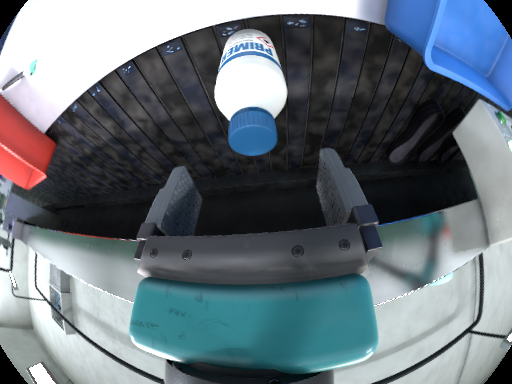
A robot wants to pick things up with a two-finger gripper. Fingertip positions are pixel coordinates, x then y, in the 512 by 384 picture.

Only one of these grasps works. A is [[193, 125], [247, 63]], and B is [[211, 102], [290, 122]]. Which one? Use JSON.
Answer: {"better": "B", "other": "slips"}

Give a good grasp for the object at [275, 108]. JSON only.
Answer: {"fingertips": [[214, 110], [289, 106]]}

